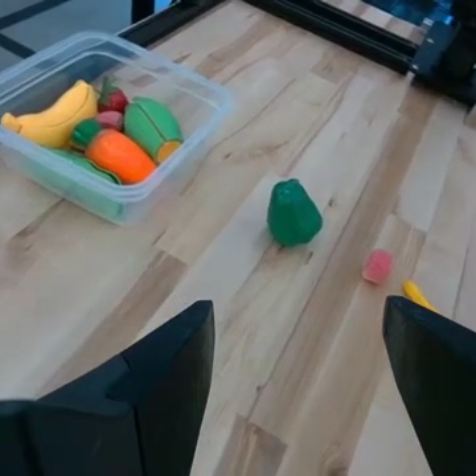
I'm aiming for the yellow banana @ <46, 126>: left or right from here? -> left
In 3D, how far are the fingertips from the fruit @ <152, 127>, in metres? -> around 0.325 metres
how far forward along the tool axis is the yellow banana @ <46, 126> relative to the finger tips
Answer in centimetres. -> around 28.9 centimetres
